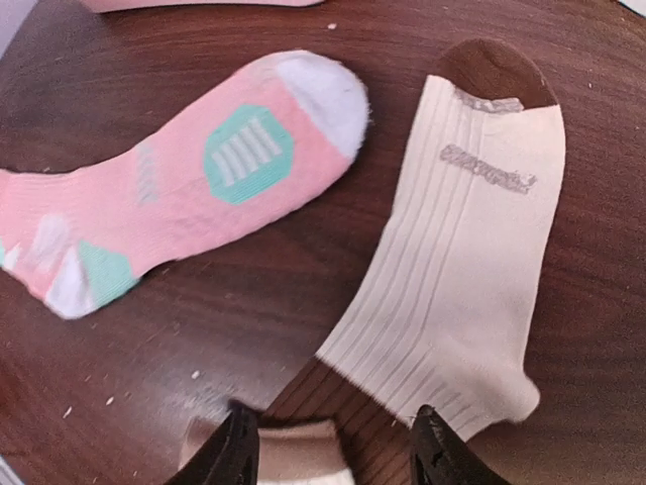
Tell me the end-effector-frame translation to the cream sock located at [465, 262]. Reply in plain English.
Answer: The gripper-frame move from the fingertips to the cream sock located at [465, 262] is 0.058 m right, 0.022 m up and 0.062 m forward.
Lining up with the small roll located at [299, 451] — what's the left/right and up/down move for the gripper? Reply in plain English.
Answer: To face the small roll located at [299, 451] head-on, the hand should translate 0.014 m left and 0.048 m down.
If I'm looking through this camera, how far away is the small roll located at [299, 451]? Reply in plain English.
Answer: The depth of the small roll located at [299, 451] is 0.129 m.
